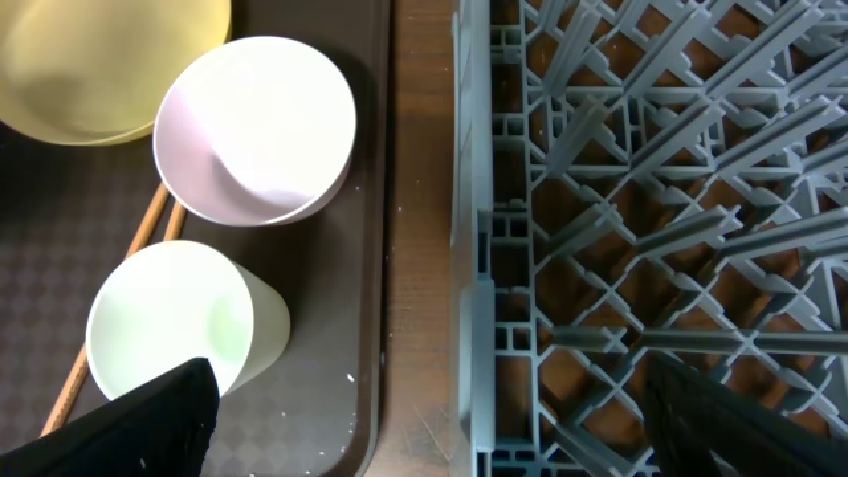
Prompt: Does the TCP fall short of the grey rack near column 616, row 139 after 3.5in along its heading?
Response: Yes.

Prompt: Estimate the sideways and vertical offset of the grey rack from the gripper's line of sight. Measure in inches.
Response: Right by 4.9in, up by 0.5in.

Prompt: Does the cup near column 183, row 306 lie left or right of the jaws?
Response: Left.

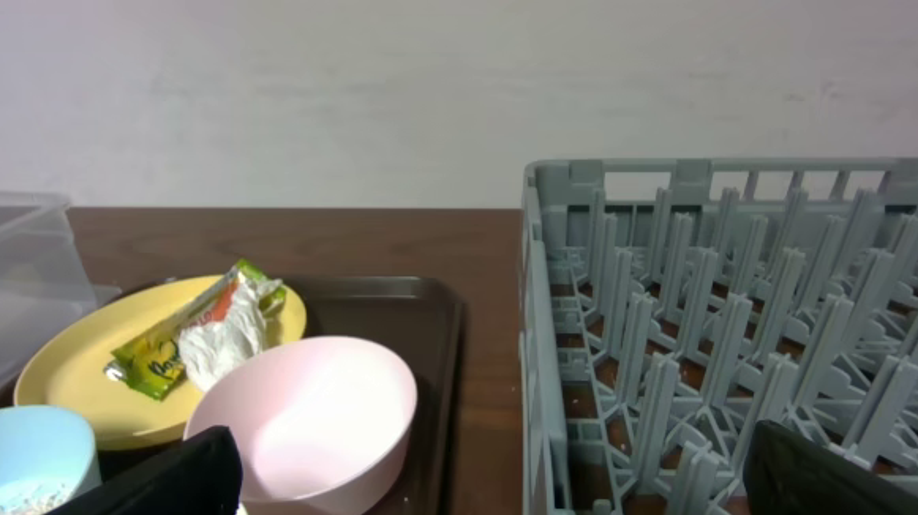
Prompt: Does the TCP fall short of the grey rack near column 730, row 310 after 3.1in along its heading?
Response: Yes.

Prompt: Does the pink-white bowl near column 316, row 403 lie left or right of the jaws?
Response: Left.

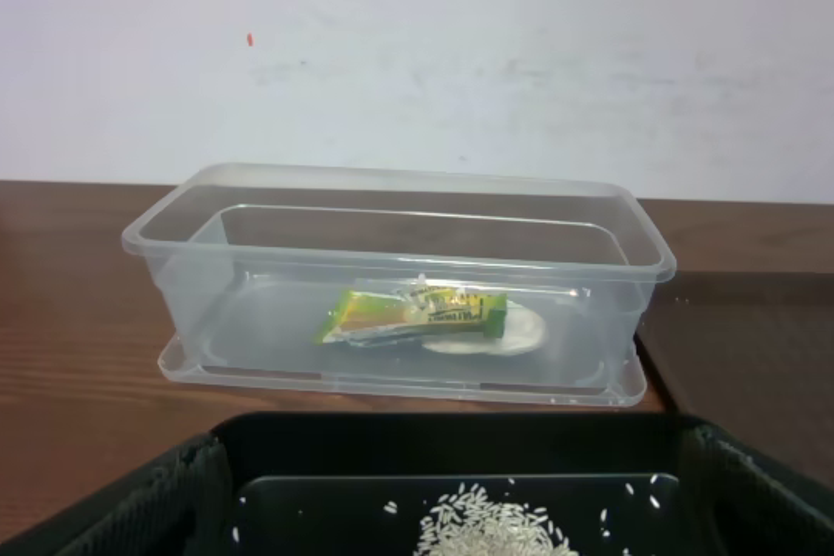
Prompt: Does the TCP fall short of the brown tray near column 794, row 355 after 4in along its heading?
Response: Yes.

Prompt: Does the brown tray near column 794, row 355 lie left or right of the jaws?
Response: Right.

